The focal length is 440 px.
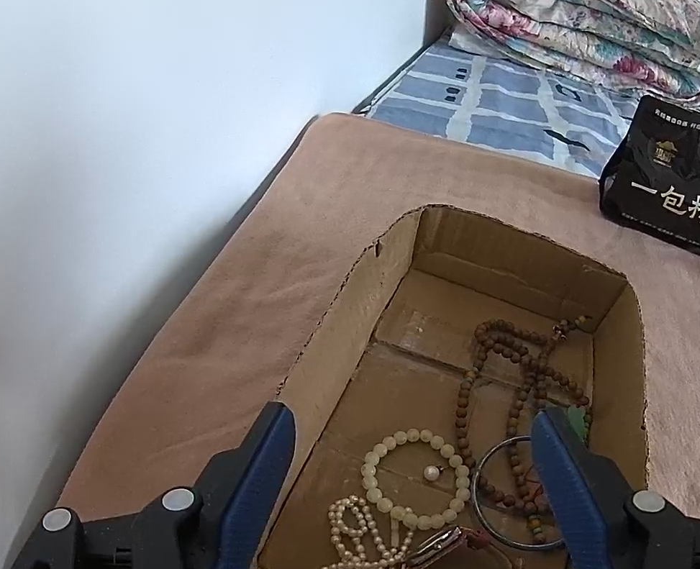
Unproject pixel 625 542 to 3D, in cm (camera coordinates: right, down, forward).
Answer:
(4.8, 4.7, 5.8)

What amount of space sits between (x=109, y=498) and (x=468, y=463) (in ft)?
0.682

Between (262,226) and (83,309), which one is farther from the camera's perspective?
(262,226)

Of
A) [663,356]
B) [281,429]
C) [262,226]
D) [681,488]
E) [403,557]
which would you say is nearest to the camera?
[281,429]

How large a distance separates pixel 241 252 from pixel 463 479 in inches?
9.49

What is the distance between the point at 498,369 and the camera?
0.897ft

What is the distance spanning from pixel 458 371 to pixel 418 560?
132 millimetres

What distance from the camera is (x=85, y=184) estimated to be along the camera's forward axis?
0.739 feet

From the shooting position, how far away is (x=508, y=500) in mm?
207

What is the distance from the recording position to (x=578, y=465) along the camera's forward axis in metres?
0.080

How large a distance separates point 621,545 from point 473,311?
0.258 m

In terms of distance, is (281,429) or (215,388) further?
(215,388)

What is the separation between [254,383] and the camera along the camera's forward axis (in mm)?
270

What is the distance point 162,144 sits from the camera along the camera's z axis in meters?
0.282

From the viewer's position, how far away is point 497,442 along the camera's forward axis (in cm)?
23.9

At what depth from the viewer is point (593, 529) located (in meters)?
0.064

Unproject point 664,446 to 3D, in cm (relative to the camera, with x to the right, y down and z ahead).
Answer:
(21.1, 11.1, 23.3)

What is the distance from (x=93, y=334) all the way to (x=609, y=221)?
494 millimetres

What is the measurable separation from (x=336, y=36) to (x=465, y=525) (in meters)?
0.543

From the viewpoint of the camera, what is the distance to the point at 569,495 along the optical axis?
0.255 ft

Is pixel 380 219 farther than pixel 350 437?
Yes

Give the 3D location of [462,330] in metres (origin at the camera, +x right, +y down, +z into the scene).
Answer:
(0.077, 0.032, 0.297)

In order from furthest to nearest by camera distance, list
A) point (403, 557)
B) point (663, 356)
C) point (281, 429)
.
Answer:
1. point (663, 356)
2. point (403, 557)
3. point (281, 429)
